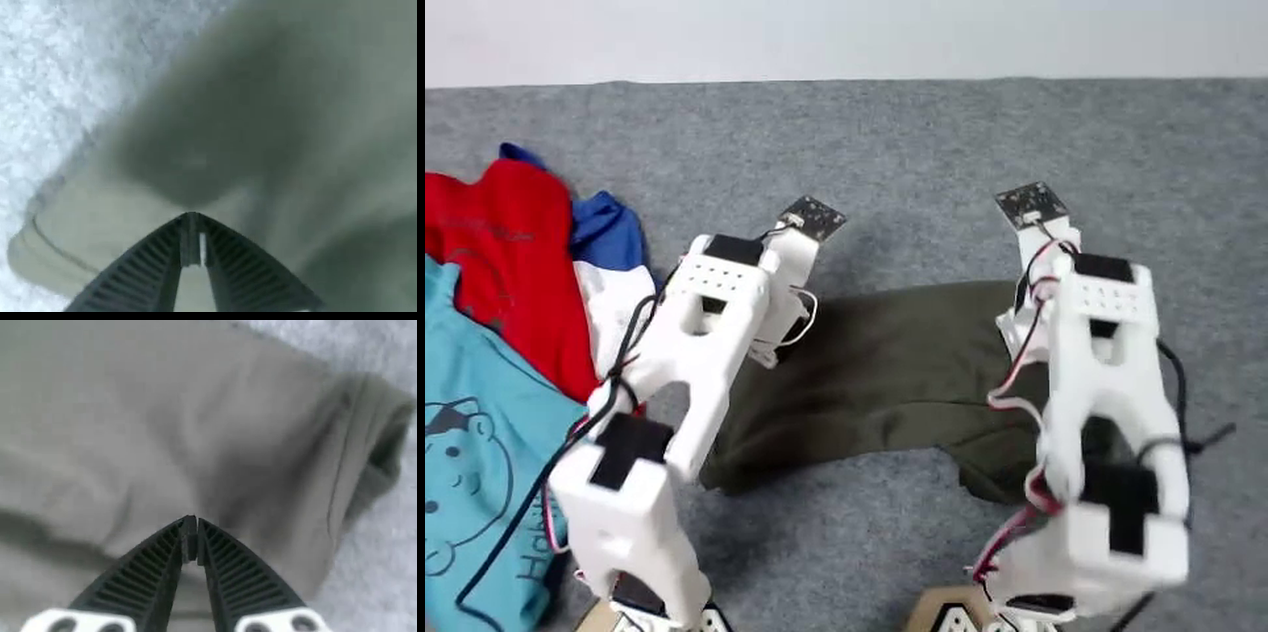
[request] What's the distance between the point at <377, 226> and the point at <48, 30>, in cm? Reply in plain English.
[reply] Estimated: 14.3 centimeters.
[request] In three-dimensional space, how far apart are the point at <149, 1> and the olive shirt @ <293, 135>, in cm? Reply in plain English.
[reply] 6.8 centimeters or so.
[request] how far between the point at <382, 152> and the point at <100, 237>
Measure in cm. Reply in plain English.
[reply] The distance is about 11.4 centimeters.
[request] Work out how far the point at <149, 1> is from the camera's viewpoint. Measure in cm. Reply in plain English.
[reply] It's roughly 11.7 centimeters from the lens.
[request] the depth at the olive shirt @ <293, 135>, in cm? Reply in plain English.
[reply] The olive shirt @ <293, 135> sits about 12.2 centimeters away.
[request] Estimate the distance between the camera and the point at <199, 113>. Measure in cm. Reply in plain English.
[reply] 11.9 centimeters from the camera.
[request] How far from the point at <224, 1> is the point at <199, 113>, in cm? Reply in plain English.
[reply] 3.9 centimeters or so.
[request] Guess how far the point at <382, 152> is from the lens. Measure in cm. Reply in plain English.
[reply] It's about 12.3 centimeters away.
